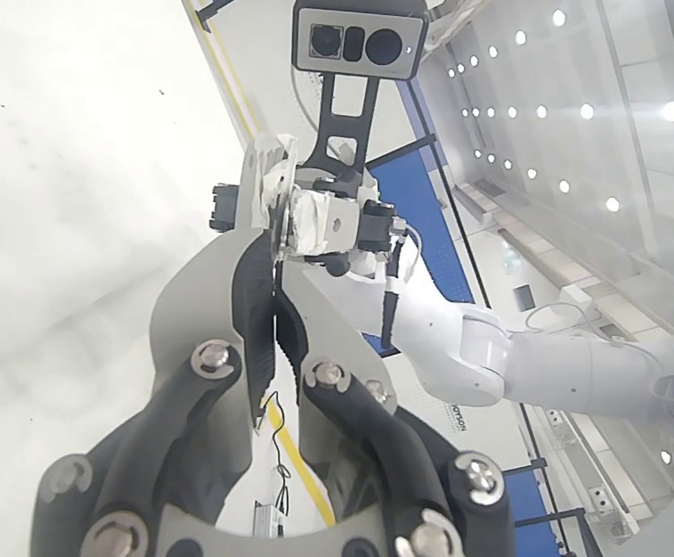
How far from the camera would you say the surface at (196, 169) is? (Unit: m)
About 0.516m from the camera.

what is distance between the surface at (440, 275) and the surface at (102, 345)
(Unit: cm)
That's roughly 338.0cm.

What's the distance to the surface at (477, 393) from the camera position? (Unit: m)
0.554m, roughly.

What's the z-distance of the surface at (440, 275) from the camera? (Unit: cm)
Its depth is about 351.6cm.

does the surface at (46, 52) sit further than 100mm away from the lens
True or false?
true

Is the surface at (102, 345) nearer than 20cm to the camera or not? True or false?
false

